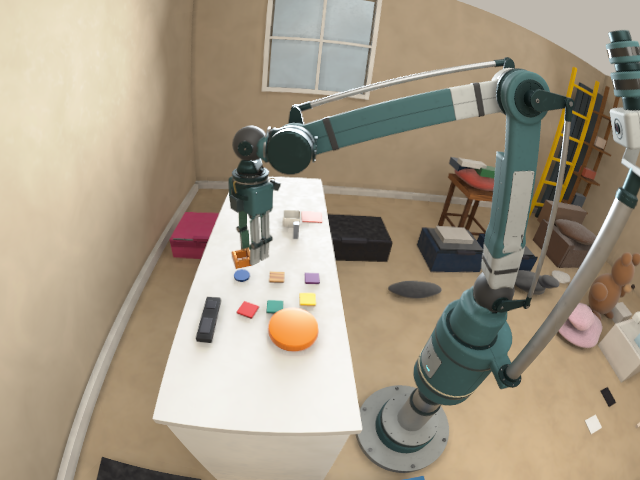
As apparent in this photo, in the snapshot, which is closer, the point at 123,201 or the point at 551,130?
the point at 123,201

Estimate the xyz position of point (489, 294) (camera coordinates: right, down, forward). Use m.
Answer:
(0.505, 0.162, 0.810)

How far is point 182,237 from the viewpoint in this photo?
2480mm

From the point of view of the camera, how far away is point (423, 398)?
1190 millimetres

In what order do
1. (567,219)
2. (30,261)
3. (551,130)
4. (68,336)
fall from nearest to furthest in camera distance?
(30,261) < (68,336) < (567,219) < (551,130)

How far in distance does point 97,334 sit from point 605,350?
163.40 inches

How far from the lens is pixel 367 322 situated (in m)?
2.181

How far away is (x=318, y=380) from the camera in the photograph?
2.576 ft

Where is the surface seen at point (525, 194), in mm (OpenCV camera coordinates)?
(502, -111, 629)

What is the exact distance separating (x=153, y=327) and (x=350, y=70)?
3123 mm

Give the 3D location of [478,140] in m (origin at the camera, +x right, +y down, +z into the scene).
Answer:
(2.133, -1.339, 3.606)

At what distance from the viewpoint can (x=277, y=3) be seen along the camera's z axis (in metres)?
2.533

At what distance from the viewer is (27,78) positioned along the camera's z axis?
0.768m

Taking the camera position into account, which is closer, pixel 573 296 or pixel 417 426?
pixel 573 296

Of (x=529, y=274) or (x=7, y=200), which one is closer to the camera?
(x=7, y=200)

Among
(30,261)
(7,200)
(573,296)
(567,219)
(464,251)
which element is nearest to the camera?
(573,296)

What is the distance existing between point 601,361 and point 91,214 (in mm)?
4184

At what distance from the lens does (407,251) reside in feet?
9.805

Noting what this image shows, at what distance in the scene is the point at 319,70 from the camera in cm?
298.2

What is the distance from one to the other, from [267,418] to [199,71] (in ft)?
11.443

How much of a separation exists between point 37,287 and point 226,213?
105.8 cm

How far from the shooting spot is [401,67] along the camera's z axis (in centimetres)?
306.4

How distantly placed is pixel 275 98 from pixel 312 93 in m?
0.430
